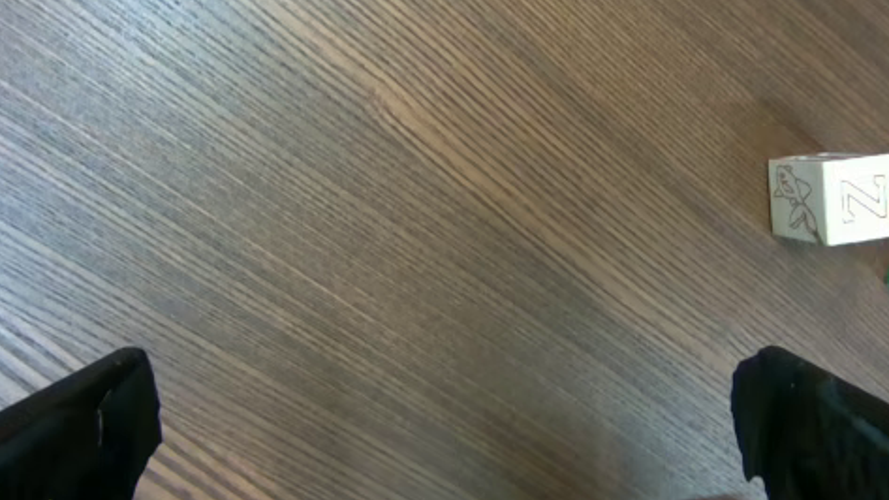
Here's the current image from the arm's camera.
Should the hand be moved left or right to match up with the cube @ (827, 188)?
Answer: Right!
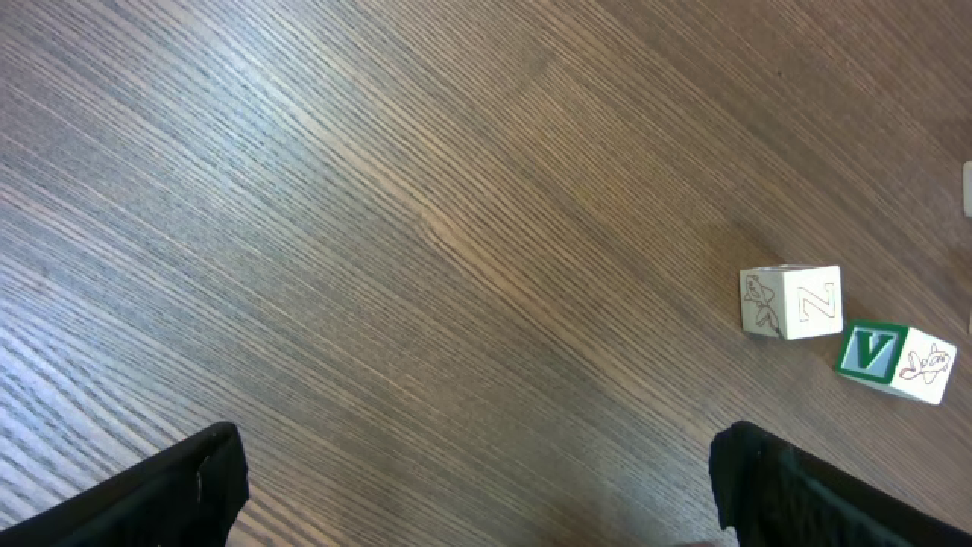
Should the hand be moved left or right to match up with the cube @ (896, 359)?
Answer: Right!
